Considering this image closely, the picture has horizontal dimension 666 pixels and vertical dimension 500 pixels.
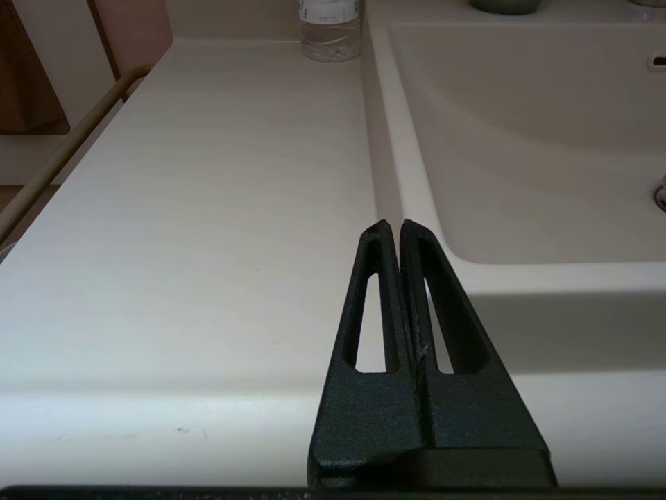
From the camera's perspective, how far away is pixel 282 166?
338 millimetres

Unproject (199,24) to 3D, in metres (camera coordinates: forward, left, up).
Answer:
(0.514, 0.148, 0.252)

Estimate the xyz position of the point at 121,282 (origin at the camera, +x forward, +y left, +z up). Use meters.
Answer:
(0.255, 0.117, -0.018)

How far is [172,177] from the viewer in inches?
12.87

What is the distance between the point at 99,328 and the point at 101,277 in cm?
3.7

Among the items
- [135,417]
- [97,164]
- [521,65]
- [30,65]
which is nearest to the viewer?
[135,417]

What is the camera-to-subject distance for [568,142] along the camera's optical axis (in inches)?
18.05

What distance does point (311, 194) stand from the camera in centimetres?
31.2

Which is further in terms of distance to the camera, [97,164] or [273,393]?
[97,164]

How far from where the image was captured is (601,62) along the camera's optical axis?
42.6 cm

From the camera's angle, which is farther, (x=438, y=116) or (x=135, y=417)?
(x=438, y=116)

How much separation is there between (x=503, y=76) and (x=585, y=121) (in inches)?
4.05

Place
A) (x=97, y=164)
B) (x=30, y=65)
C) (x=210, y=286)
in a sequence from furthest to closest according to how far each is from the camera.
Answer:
(x=30, y=65) → (x=97, y=164) → (x=210, y=286)

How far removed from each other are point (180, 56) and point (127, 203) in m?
0.26

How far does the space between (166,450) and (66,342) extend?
0.08m

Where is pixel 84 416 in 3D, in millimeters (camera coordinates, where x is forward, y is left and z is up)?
(196, 106, -71)

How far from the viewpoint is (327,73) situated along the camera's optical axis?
46.1 centimetres

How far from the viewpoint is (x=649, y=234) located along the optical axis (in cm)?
37.5

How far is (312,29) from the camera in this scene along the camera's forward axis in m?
0.47

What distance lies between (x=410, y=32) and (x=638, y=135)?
265 mm

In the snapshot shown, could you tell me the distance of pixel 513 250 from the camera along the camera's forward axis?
13.13 inches

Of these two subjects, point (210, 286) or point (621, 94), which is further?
point (621, 94)

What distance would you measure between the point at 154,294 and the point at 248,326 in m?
0.06
